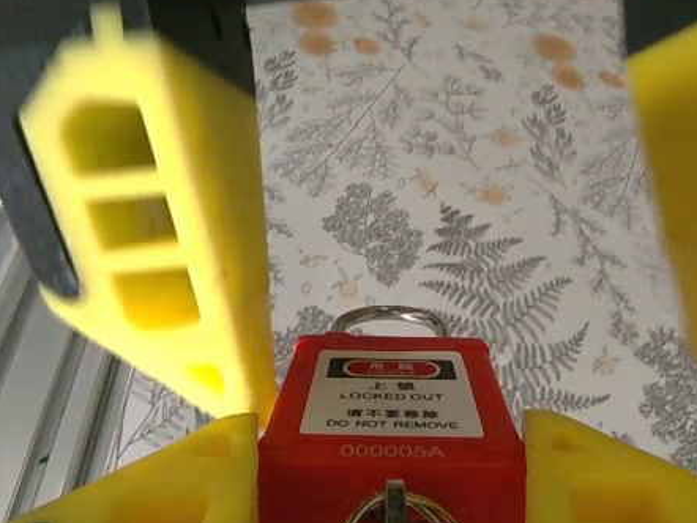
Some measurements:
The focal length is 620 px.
Straight-line distance, the red padlock at (391, 446) to the point at (358, 89): 0.38 metres.
The red padlock at (391, 446) appears at a camera distance of 0.08 metres.
In terms of distance to the camera, between the point at (492, 322) and the point at (160, 246) the larger belongs to the point at (492, 322).
The distance from the point at (562, 293) to the point at (24, 163) is 0.32 metres.
The range from the camera to the point at (335, 123) is 0.41 metres.
Relative to the camera, the point at (562, 293) sits at a depth of 0.35 metres.
Seen from the camera, the point at (465, 441) lies at a depth of 0.08 metres.
